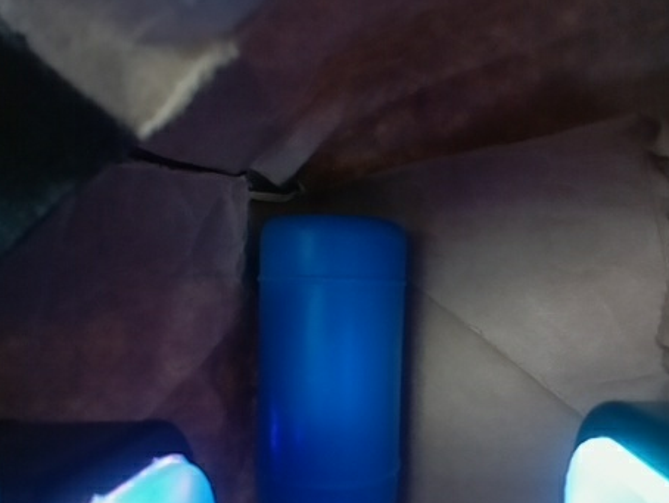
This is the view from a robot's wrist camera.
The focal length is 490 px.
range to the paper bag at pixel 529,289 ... 10.4 cm
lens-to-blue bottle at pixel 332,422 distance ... 9.9 cm
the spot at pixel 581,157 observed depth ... 10.1 cm
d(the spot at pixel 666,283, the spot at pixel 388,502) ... 7.5 cm
